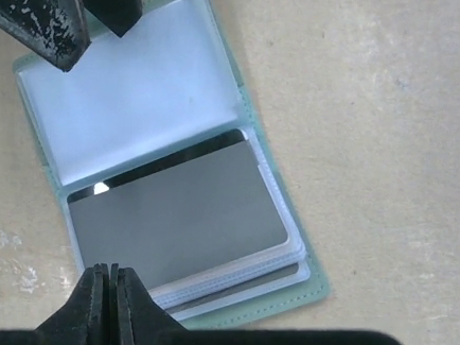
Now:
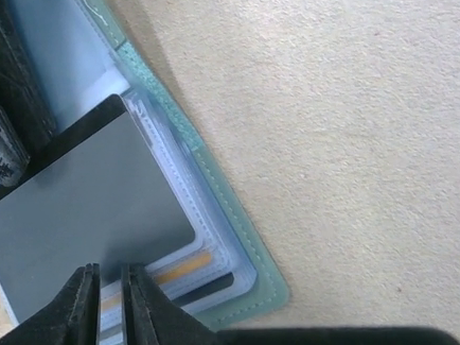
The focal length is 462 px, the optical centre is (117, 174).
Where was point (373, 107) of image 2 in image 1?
[347, 148]
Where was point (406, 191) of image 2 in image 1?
[364, 204]
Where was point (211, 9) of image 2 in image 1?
[248, 68]
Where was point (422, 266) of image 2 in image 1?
[371, 257]
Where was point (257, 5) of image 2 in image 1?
[280, 72]
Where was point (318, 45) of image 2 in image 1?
[317, 103]
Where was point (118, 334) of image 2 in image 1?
hidden
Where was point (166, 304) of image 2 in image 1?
on the gripper
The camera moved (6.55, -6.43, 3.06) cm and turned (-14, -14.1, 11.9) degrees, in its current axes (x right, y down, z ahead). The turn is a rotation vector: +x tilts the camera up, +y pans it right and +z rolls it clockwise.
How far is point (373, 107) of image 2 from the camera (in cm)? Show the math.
Same point in image 1: (347, 148)
Lens distortion: small
Without the rotation = (347, 148) rotated by (14, 14.1, -11.9) degrees = (508, -59)
Disparity in y = -59 - 107 = -166 px
Pixels from centre = -59 - 174 = -233 px
Depth = (focal length * move down - pixels from centre * move ahead) / disparity = (462 * (-6.43) - (-233) * 3.06) / (-166) = (-2970.66 - (-712.98)) / (-166) = -2257.68 / (-166) = 13.6 cm
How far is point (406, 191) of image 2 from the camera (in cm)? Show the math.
Same point in image 1: (364, 204)
Lens distortion: small
Without the rotation = (364, 204) rotated by (14, 14.1, -11.9) degrees = (536, 7)
Disparity in y = 7 - 191 = -184 px
Pixels from centre = 7 - 174 = -167 px
Depth = (focal length * move down - pixels from centre * move ahead) / disparity = (462 * (-6.43) - (-167) * 3.06) / (-184) = (-2970.66 - (-511.02)) / (-184) = -2459.64 / (-184) = 13.4 cm
